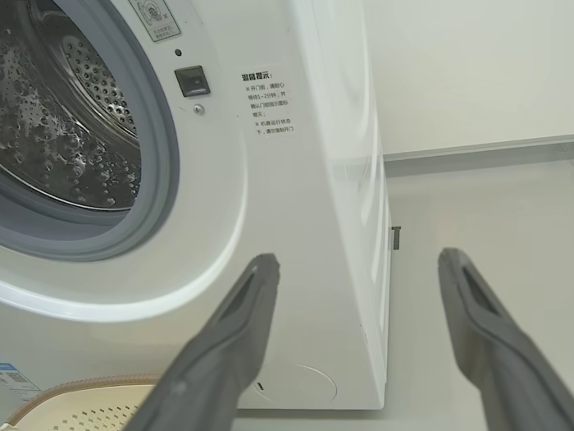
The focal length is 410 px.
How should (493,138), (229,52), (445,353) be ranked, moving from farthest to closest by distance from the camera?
(493,138) > (445,353) > (229,52)

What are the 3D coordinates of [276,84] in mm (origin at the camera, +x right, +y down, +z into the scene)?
(-6, -91, 286)

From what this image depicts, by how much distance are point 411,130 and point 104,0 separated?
2.417 feet

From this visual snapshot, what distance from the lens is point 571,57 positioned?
29.35 inches

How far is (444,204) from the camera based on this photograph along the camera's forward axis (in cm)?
86.6

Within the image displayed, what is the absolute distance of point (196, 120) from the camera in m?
0.34

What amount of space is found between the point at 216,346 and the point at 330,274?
1.012 ft

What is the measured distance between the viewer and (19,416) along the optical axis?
0.53 metres

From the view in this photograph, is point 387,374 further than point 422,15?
No

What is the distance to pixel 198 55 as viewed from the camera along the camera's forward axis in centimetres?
30.5

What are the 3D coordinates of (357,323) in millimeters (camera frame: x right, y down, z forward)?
(73, 110, 414)

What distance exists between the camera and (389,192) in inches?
38.05

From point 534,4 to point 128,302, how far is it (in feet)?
2.80

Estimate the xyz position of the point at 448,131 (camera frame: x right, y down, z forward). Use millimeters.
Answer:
(370, -194, 893)

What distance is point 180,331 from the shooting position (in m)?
0.48

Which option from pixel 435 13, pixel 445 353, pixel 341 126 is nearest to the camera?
pixel 341 126

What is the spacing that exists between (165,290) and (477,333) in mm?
437

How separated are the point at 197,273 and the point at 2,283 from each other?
9.95 inches

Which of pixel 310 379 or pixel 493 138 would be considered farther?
pixel 493 138

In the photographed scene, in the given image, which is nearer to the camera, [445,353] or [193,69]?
[193,69]

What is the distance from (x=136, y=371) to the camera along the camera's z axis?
1.819 feet

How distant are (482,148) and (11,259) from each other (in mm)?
887

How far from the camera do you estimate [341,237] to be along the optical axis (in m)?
0.35
